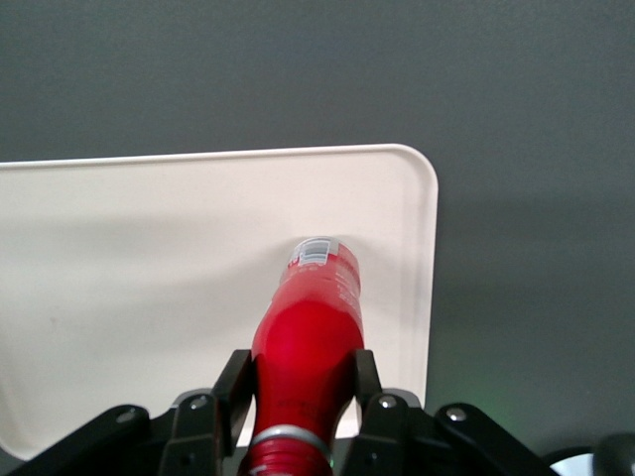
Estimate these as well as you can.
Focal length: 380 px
farther target (the spot at pixel (221,59), the coke bottle at (309,338)) - The spot at pixel (221,59)
lens-to-spot at pixel (189,250) distance - 293 millimeters
estimated depth of the spot at pixel (570,34) - 252 millimeters
d(the coke bottle at (309,338), the spot at pixel (57,64)) - 250 millimeters
distance from camera to the spot at pixel (190,227) - 287 millimeters
depth of the spot at pixel (41,345) - 316 millimeters
